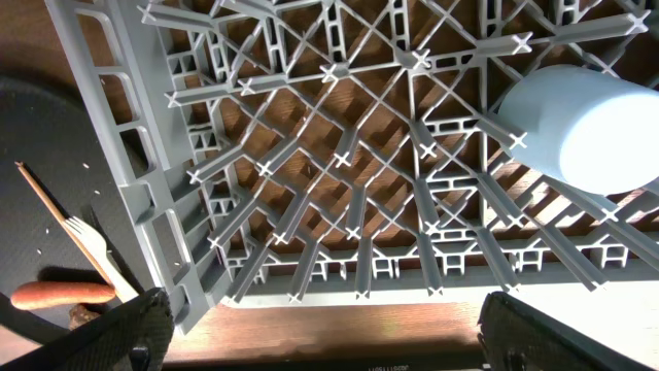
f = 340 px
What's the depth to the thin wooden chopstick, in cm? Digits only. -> 37.5
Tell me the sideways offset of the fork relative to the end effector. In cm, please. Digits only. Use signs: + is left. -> 27.8
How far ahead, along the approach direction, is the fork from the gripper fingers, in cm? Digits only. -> 25.0
